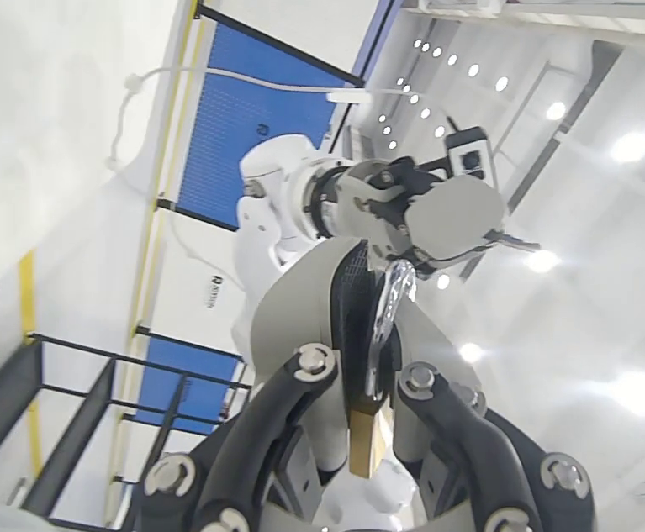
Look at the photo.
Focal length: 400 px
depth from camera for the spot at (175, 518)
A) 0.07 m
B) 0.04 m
A) 0.07 m
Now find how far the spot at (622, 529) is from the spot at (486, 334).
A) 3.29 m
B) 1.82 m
A) 3.29 m
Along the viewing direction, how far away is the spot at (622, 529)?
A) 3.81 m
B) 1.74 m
A) 3.81 m
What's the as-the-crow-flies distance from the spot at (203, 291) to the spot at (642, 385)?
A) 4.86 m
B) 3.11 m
A) 4.86 m
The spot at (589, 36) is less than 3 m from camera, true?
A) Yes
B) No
B) No
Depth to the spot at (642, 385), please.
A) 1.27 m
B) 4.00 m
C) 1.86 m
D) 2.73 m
B) 4.00 m
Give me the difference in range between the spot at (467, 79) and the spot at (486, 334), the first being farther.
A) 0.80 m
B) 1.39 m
B) 1.39 m
